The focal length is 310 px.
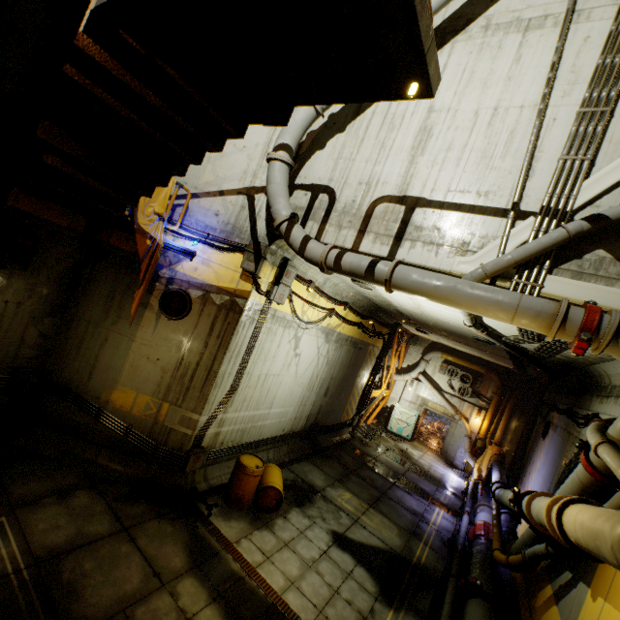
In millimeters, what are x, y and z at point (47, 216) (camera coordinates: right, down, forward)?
(-6023, -2149, 7125)

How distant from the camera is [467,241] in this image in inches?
223

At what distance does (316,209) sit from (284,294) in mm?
2647

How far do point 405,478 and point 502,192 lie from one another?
13882 mm

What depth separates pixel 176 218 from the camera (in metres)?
8.09

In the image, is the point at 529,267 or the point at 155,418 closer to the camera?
the point at 529,267

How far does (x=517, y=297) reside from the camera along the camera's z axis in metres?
4.61

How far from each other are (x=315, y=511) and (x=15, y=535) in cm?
711

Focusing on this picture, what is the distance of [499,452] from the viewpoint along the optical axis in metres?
16.6

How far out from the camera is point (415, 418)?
21.6 metres

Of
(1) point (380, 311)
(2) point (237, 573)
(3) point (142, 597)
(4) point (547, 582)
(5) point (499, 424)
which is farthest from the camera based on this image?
(5) point (499, 424)

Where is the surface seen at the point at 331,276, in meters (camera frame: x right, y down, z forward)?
(0.76, -1.16, 10.77)

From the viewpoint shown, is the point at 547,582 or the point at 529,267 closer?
the point at 529,267

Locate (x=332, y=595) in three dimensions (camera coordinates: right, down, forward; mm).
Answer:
(505, 6324, 6871)

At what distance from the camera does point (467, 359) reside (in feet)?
68.1

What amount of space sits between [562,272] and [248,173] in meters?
7.15

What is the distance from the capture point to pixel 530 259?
4.89 meters

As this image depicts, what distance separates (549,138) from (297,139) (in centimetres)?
480

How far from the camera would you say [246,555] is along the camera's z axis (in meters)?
7.00

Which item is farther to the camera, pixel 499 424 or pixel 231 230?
pixel 499 424

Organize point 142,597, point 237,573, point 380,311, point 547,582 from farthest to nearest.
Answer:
1. point 380,311
2. point 547,582
3. point 237,573
4. point 142,597

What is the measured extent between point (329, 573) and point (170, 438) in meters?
5.13

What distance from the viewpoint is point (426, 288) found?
17.3 ft
